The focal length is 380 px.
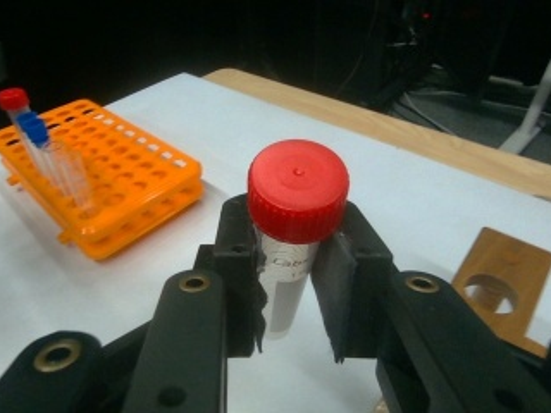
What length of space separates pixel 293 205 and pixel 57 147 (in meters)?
0.260

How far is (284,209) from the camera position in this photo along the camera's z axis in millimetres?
76

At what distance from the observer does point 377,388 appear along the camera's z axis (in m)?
0.236

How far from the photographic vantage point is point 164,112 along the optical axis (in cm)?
53.0

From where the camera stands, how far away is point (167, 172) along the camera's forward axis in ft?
1.101

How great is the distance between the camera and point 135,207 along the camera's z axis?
30.5 centimetres

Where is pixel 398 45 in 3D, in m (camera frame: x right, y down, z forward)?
(0.541, -0.713, 1.691)

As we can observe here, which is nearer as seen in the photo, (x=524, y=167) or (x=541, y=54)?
(x=524, y=167)

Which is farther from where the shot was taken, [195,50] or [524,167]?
[195,50]

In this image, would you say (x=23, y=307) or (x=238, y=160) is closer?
(x=23, y=307)

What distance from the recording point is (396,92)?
1.849m

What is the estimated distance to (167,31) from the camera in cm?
125.9

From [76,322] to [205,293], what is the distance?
0.846ft

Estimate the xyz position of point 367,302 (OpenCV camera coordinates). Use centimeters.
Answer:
(1.9, 1.9, 7.8)

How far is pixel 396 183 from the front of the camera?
38.8cm

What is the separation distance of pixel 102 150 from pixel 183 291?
35.4cm

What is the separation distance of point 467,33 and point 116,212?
178.2cm

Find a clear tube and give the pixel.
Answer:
[290,258]
